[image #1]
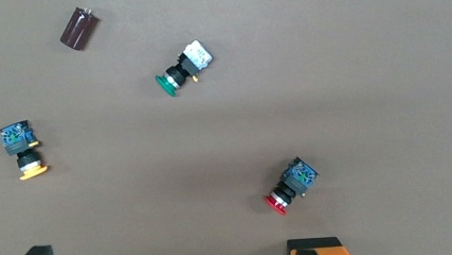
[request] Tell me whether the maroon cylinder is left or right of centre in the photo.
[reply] Left.
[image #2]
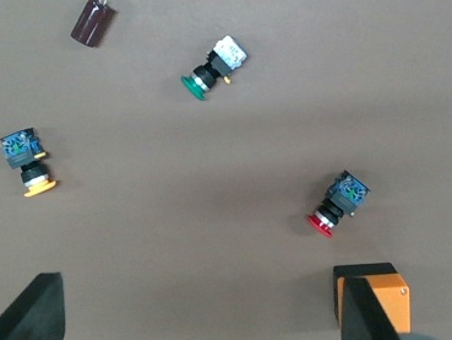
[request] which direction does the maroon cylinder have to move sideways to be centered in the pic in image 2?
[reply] Right.
